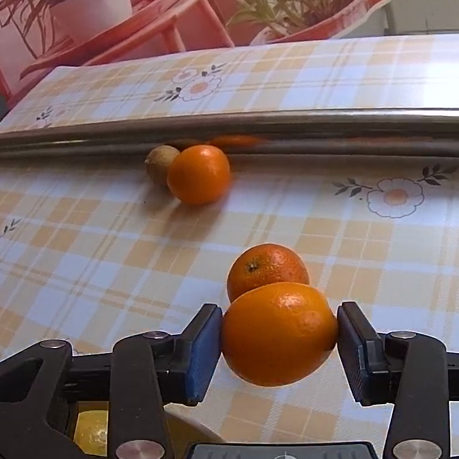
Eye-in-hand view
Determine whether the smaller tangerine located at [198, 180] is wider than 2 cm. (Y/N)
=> Y
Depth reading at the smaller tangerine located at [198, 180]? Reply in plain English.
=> I'd estimate 27.6 cm.
